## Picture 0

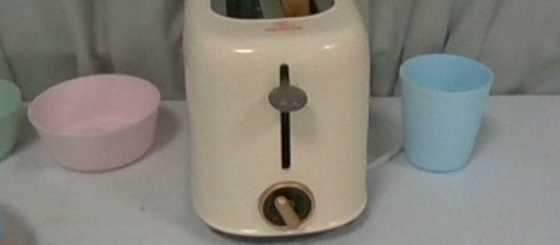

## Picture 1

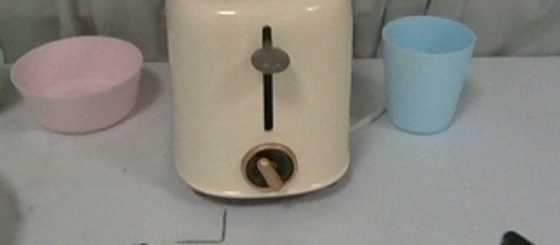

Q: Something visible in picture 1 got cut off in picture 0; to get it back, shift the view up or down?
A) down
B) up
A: A
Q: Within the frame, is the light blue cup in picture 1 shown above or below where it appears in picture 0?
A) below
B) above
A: B
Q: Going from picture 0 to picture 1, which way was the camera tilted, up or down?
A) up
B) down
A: B
